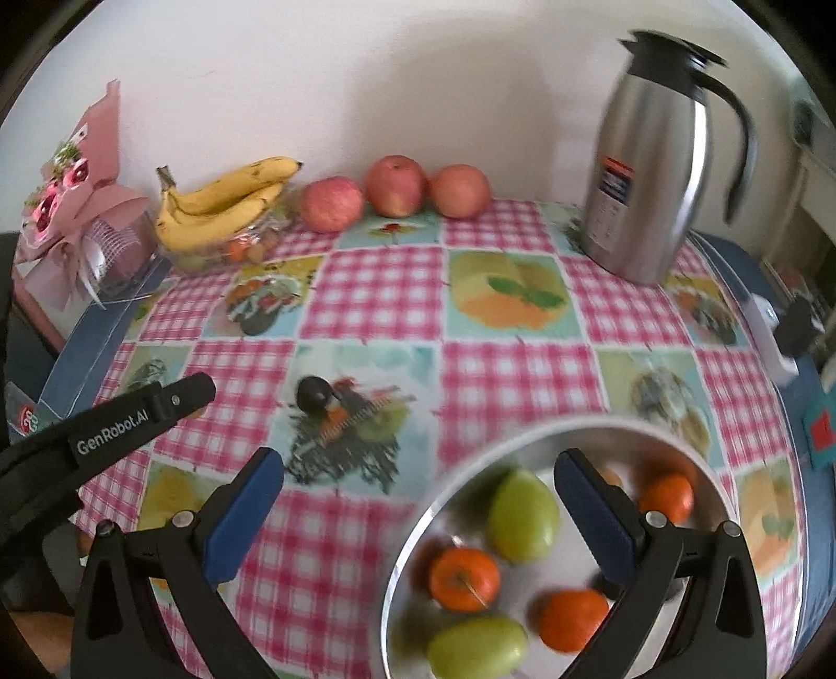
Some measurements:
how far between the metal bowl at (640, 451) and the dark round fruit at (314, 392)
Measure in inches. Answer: 8.8 in
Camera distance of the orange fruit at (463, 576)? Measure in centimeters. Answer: 12.8 cm
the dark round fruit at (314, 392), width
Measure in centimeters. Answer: 2.5 cm
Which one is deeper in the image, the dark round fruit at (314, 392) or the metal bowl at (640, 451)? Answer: The dark round fruit
